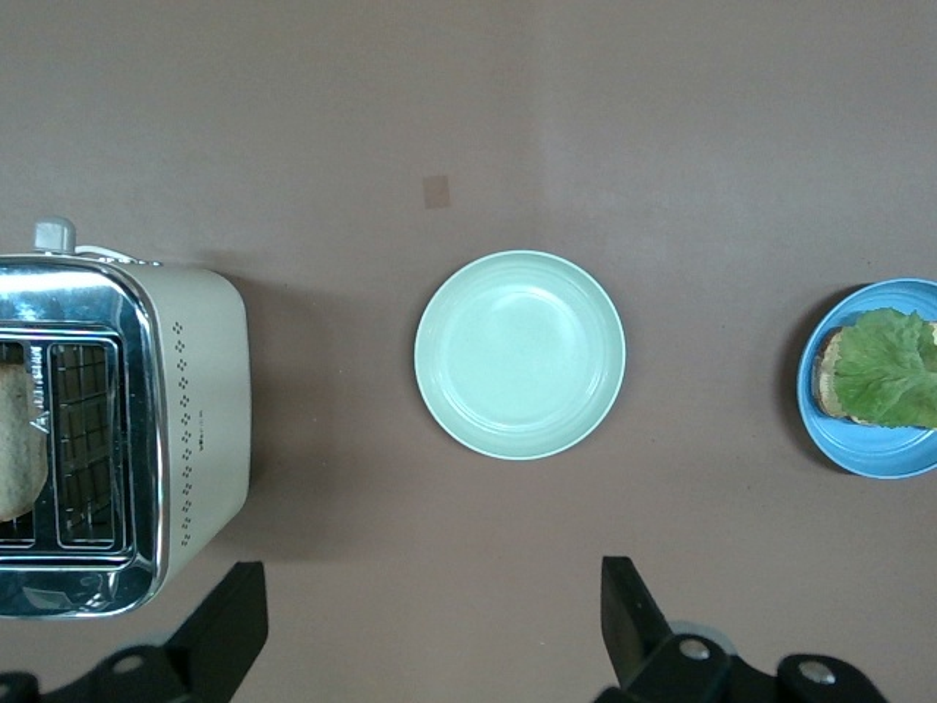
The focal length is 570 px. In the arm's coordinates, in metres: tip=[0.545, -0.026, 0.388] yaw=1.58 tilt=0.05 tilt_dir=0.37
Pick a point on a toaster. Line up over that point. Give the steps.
Toaster: pixel (198, 396)
Going straight down, the gripper lands at: (456, 369)
Offset right in the image ≈ -0.194 m
Offset up in the image ≈ 0.002 m
Image right, in the arm's axes = (cos(yaw), sin(yaw)) = (cos(1.58), sin(1.58)) = (-0.009, 1.000)
Image up, in the arm's axes = (-sin(yaw), cos(yaw)) = (-1.000, -0.009)
Move = offset right × image right + offset up × image up = -0.194 × (-0.009, 1.000) + 0.002 × (-1.000, -0.009) = (0.000, -0.194) m
Target = tip + move = (0.545, -0.026) + (0.000, -0.194) = (0.545, -0.220) m
Length of the move = √(0.000² + (-0.194)²) = 0.194 m
Lined up to begin with (within 0.02 m)? 0.194 ≥ 0.02, so no
